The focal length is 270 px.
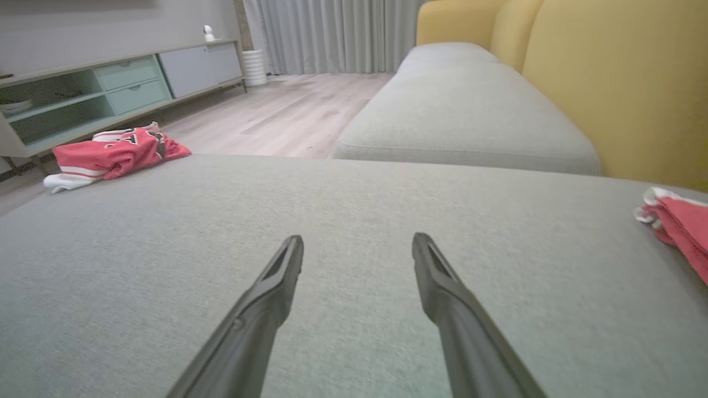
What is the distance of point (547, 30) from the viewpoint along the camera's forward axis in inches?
39.13

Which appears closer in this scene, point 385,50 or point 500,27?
point 500,27

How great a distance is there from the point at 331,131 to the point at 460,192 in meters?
1.498

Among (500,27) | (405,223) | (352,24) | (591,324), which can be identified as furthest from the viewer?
(352,24)

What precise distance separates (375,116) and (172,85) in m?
2.160

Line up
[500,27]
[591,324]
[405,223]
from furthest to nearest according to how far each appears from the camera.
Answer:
[500,27], [405,223], [591,324]

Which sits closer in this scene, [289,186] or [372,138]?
[289,186]

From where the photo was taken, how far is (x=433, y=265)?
9.0 cm

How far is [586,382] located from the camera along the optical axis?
0.507 feet

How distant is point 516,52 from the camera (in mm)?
1344

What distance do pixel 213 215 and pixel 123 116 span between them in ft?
6.926

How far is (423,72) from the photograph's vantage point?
3.501ft

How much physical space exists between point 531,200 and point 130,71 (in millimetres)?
2465

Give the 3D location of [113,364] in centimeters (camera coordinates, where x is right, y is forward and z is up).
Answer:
(-17.3, 18.8, -10.3)

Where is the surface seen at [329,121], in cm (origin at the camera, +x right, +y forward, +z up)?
(-16.7, 187.6, 69.1)

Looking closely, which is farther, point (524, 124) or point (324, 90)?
point (324, 90)

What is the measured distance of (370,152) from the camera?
1.941 ft

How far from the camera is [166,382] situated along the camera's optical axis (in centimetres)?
17.4

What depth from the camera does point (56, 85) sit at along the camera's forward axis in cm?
158.0

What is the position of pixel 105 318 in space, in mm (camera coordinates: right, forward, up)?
(-205, 217, -80)

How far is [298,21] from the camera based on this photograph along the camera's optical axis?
3373 millimetres

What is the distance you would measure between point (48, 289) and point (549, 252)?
0.466 metres

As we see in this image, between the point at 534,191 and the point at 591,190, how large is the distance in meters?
0.074
